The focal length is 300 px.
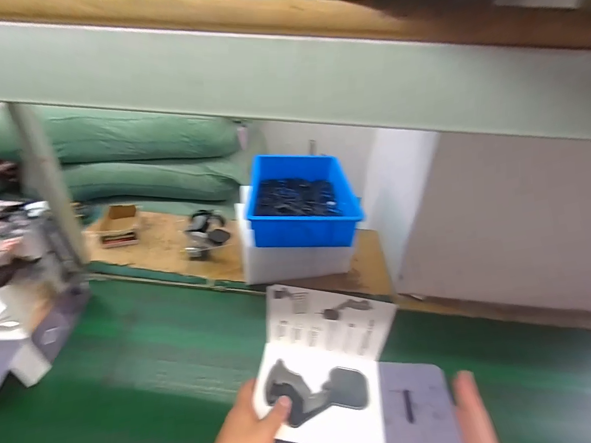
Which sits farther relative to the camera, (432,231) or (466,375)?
(432,231)

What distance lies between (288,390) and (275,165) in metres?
0.688

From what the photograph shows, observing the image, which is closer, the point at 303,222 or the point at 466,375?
the point at 466,375

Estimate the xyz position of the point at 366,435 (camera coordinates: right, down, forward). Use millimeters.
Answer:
(101, 307, 434)

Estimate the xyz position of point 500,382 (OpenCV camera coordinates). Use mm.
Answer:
(505, 396, 750)

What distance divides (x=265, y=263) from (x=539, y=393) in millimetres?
714

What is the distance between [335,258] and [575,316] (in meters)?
0.572

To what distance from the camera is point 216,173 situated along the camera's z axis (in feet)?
5.711

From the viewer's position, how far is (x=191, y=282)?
79.6 cm

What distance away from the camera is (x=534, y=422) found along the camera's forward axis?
682mm

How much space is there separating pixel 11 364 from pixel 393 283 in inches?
32.07

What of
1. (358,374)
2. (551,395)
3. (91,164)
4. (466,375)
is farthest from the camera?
(91,164)

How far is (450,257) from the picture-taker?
898mm

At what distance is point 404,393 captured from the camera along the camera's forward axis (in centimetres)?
48.1

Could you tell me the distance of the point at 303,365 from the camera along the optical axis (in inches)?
20.58

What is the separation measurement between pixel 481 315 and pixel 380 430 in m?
0.505

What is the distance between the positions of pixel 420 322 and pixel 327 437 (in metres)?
0.526

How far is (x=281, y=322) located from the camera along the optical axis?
0.516 metres

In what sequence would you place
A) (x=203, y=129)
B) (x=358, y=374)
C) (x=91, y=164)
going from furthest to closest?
(x=91, y=164)
(x=203, y=129)
(x=358, y=374)

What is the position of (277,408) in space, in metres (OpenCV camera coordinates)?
(-0.026, 0.270, 0.435)

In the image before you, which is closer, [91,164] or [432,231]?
[432,231]

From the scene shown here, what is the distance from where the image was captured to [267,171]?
1.004m

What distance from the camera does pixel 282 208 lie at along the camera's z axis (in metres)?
0.832
